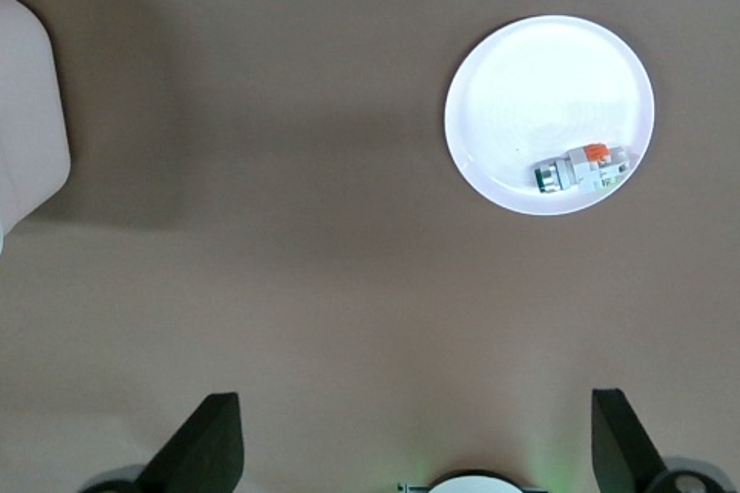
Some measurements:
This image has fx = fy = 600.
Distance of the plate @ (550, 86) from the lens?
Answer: That's 52.9 centimetres.
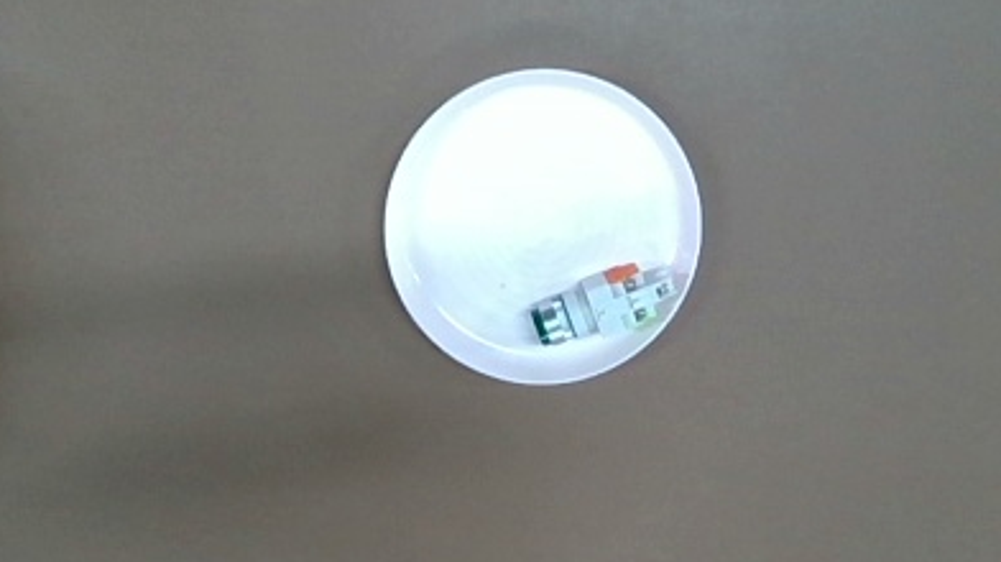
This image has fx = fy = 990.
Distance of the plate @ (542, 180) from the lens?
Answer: That's 58.4 centimetres.
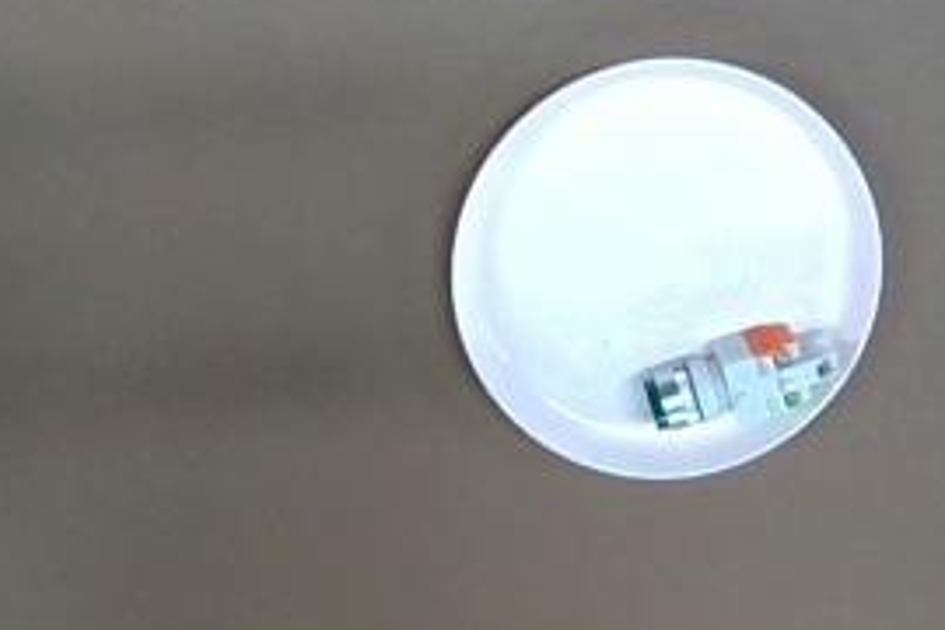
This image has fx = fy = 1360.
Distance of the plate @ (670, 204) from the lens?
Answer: That's 58.5 centimetres.
